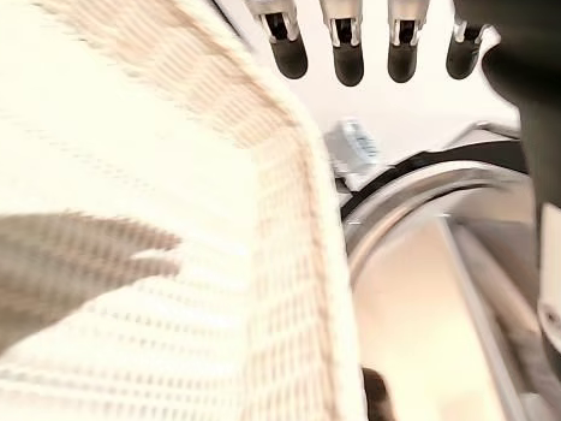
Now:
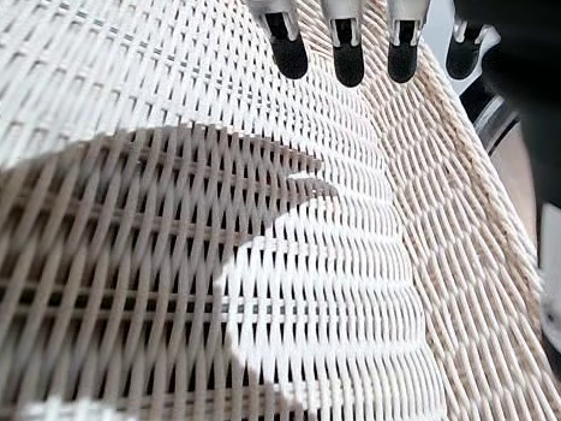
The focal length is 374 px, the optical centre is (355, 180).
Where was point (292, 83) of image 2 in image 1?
[174, 163]
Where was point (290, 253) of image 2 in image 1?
[102, 330]
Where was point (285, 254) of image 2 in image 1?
[96, 330]
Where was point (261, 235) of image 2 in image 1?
[76, 309]
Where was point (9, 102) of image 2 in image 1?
out of view
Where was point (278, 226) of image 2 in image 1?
[99, 302]
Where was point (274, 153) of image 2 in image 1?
[122, 232]
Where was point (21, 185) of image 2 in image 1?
out of view
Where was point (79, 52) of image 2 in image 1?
out of view
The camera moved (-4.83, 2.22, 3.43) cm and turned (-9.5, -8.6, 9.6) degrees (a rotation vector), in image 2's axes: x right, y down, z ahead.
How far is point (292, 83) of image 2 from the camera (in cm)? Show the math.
Match in image 1: (174, 163)
Lens distortion: small
With the camera's turn undone = (174, 163) rotated by (9.5, 8.6, -9.6) degrees = (232, 128)
Shift in x = 232 - 292 = -60 px
Pixels from centre = 232 - 355 = -123 px
Depth = (focal length * move right - pixels from centre * move ahead) / shift = (374 * (-4.83) - (-123) * 3.43) / (-60) = (-1806.42 - (-421.89)) / (-60) = -1384.53 / (-60) = 23.1 cm
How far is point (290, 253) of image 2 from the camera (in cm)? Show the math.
Match in image 1: (102, 330)
Lens distortion: small
With the camera's turn undone = (102, 330) rotated by (9.5, 8.6, -9.6) degrees = (207, 284)
Shift in x = 207 - 290 = -83 px
Pixels from centre = 207 - 355 = -148 px
Depth = (focal length * move right - pixels from centre * move ahead) / shift = (374 * (-4.83) - (-148) * 3.43) / (-83) = (-1806.42 - (-507.64)) / (-83) = -1298.78 / (-83) = 15.6 cm
